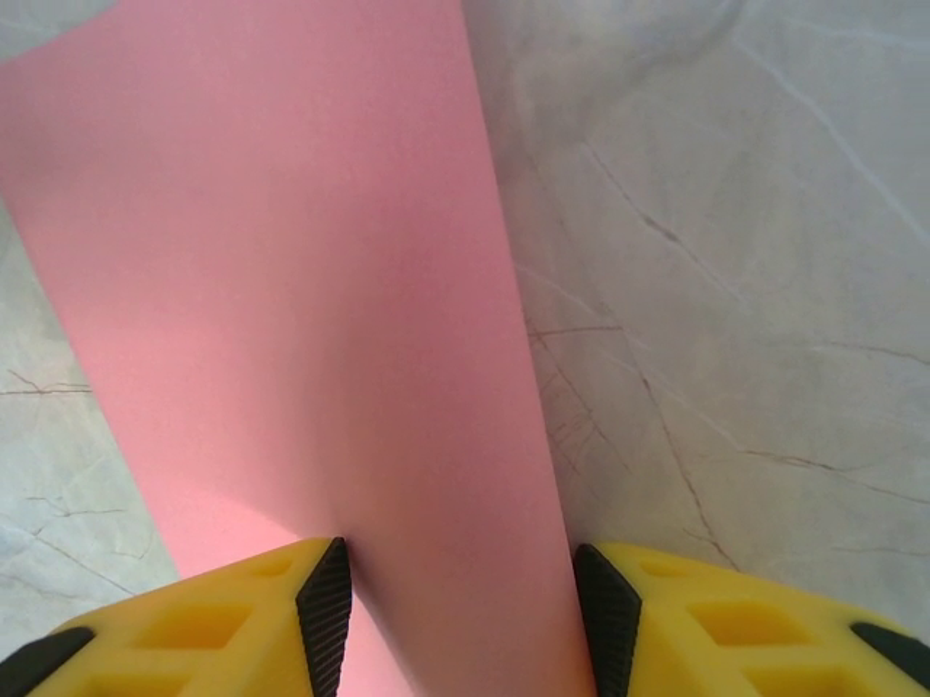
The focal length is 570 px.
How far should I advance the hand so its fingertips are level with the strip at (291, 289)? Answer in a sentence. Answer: Along the tool axis, the strip at (291, 289) sits beyond the tool tip by 0.5 inches.
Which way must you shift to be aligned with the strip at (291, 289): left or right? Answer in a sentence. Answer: Aligning the TCP with the strip at (291, 289) requires a shift to the left.
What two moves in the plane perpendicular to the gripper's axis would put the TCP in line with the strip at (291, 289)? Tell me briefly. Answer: Move 1.0 inches to the left and 1.7 inches up.
